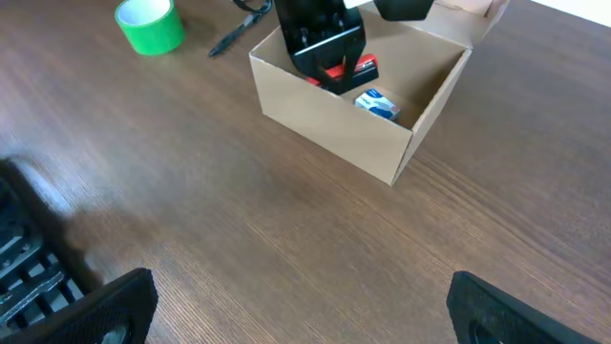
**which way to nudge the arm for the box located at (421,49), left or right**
right

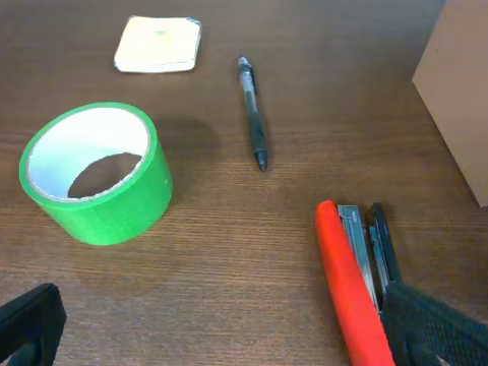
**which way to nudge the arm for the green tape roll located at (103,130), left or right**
left

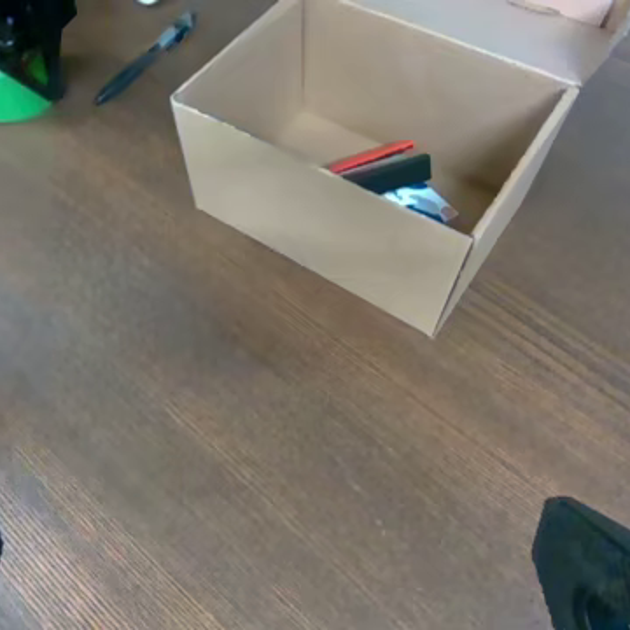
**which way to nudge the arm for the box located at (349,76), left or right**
right

